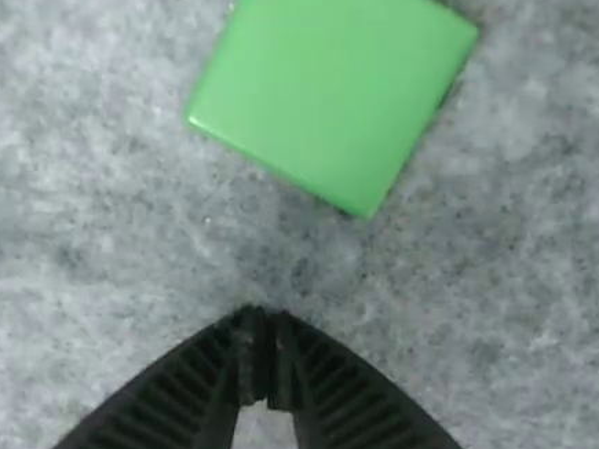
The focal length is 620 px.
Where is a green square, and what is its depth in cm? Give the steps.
Position in the image: (335, 64)
Edge pixels: (231, 13), (425, 126)
Span in the image = √((425 − 231)² + (126 − 13)²) = 225 px
True span ≈ 3.4 cm
Distance = focal length × true span ÷ span in the image = 620 × 3.4 ÷ 225 = 9.4 cm
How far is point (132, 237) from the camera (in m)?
0.111
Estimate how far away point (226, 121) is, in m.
0.098
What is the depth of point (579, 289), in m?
0.116
